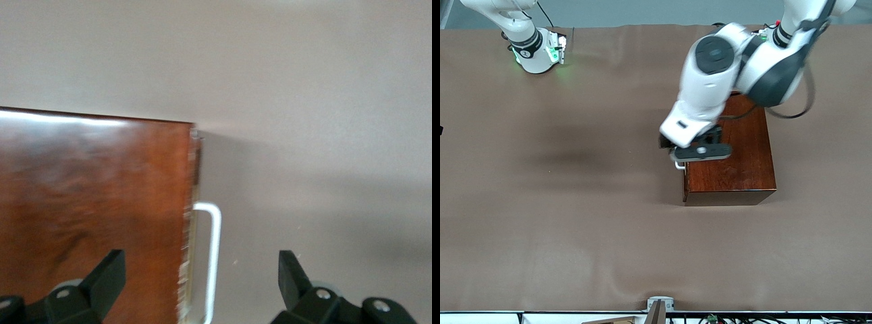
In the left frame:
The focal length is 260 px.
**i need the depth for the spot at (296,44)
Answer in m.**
0.454 m

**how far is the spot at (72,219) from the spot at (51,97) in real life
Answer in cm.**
29.2 cm

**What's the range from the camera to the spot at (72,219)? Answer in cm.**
25.2 cm

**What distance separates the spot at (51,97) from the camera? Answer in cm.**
44.3 cm

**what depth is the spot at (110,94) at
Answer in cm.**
44.7 cm

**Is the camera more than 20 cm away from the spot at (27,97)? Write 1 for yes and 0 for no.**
1

